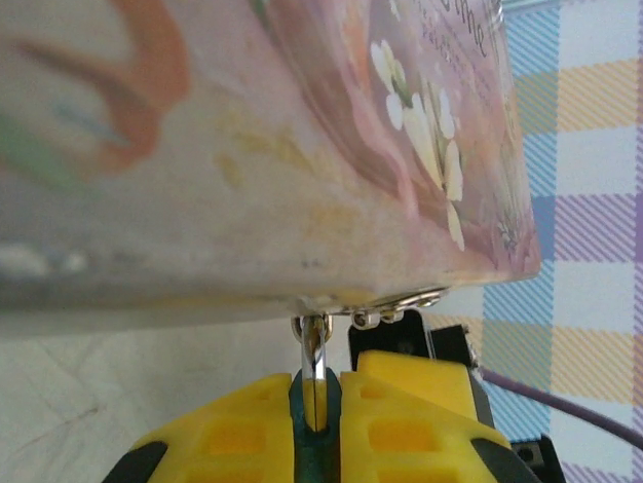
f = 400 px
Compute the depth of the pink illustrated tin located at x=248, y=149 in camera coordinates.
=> 0.045 metres
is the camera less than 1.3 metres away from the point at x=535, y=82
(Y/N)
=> Y
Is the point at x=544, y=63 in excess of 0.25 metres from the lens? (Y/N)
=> Y
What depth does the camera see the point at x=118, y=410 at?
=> 0.145 metres
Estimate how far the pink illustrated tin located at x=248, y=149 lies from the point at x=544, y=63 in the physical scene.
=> 0.666 metres
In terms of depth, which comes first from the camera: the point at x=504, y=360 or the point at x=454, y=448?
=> the point at x=454, y=448
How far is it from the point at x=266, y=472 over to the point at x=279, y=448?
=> 0.006 metres
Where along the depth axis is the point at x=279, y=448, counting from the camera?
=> 0.061 metres
